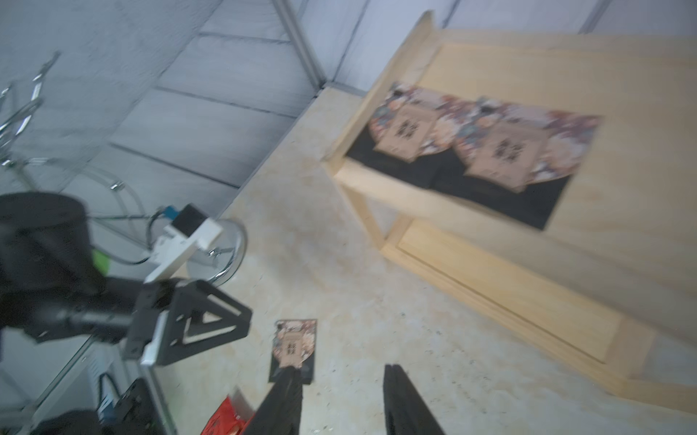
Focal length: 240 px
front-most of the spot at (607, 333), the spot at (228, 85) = spot at (607, 333)
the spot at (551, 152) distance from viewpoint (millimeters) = 161
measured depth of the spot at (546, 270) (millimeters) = 140
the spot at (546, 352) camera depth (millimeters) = 271
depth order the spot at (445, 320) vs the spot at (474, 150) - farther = spot at (445, 320)
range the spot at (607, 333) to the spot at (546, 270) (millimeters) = 221
